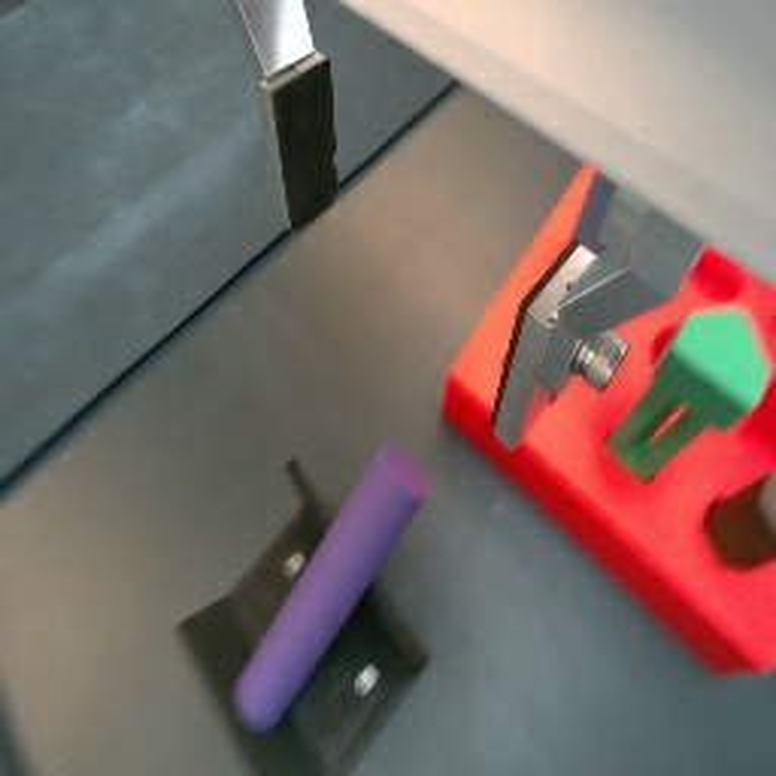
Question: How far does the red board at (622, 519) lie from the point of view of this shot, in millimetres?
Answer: 298 millimetres

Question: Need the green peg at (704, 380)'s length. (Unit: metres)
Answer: 0.101 metres

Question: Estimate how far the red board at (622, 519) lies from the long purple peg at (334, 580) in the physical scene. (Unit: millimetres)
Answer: 184 millimetres

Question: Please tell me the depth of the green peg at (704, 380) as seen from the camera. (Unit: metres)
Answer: 0.224 metres

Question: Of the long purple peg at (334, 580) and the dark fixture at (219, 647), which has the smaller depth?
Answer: the long purple peg

